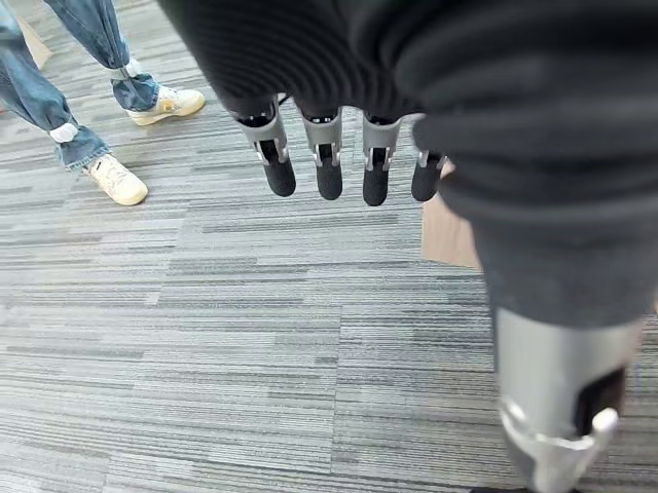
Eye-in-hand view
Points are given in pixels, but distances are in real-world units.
From point (x=9, y=251) to point (x=577, y=295) it is 1286 millimeters.
As for point (x=283, y=447) and point (x=9, y=251), the farther away is point (x=9, y=251).
Measured from the camera, point (x=313, y=478) is 516 millimeters away.
Measured from the camera, point (x=577, y=295) is 62 millimeters away.
Point (x=635, y=329) is at a depth of 65 millimeters.
Straight-line distance, point (x=283, y=447) to point (x=313, y=478): 68 millimeters.
Point (x=638, y=227) sits 54 millimeters from the camera.
